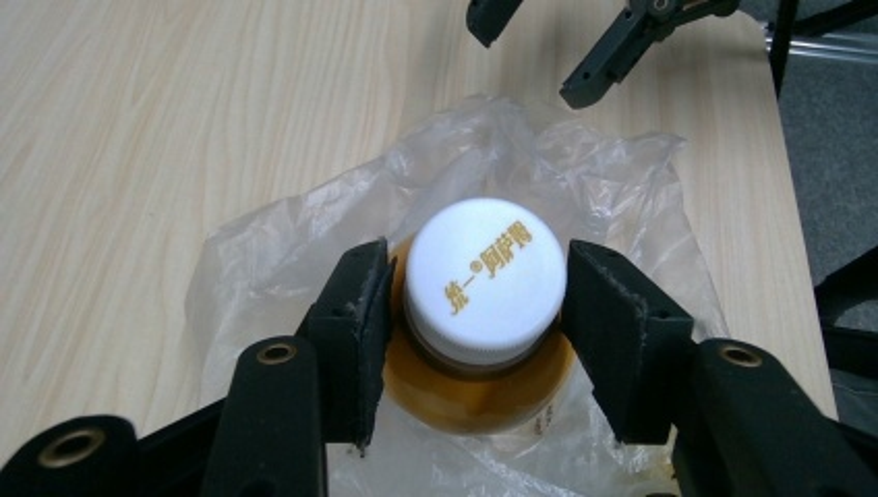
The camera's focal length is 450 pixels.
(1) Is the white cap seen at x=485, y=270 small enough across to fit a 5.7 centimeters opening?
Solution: Yes.
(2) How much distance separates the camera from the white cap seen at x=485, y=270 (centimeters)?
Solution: 8.0
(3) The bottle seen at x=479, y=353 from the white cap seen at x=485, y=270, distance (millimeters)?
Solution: 14
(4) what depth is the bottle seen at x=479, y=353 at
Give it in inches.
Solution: 3.1
